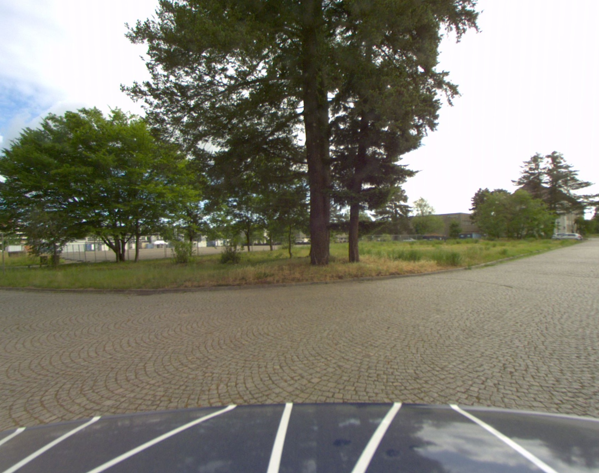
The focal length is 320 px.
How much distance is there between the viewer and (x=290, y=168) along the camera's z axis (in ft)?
65.2

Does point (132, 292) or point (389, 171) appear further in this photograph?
point (389, 171)

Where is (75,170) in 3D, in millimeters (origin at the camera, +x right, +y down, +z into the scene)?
(-13880, -4047, 19477)

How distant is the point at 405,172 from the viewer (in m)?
13.8

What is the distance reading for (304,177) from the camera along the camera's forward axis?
18.8 meters

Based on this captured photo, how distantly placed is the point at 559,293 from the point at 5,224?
27.0m

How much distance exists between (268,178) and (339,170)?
11.6 ft

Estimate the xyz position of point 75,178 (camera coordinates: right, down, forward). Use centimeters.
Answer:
(-1380, -359, 1938)

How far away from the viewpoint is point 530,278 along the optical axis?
12891 mm

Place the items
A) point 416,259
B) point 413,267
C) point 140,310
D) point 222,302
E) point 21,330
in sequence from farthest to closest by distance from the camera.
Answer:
point 416,259 → point 413,267 → point 222,302 → point 140,310 → point 21,330

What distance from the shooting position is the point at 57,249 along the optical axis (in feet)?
64.5

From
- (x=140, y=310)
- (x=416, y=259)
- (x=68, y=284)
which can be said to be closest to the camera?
(x=140, y=310)

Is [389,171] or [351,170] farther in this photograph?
[351,170]

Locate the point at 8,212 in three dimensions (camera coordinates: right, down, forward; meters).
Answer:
(-17.42, -1.44, 18.65)

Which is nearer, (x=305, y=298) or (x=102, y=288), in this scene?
(x=305, y=298)

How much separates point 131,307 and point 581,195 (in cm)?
9801

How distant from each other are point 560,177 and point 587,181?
29.8 ft

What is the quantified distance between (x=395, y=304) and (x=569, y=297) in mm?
4754

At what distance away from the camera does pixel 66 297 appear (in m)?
11.6

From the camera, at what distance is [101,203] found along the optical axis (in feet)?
77.2

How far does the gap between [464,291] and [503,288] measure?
59.9 inches

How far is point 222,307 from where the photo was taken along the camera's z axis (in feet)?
28.0

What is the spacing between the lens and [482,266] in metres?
18.1
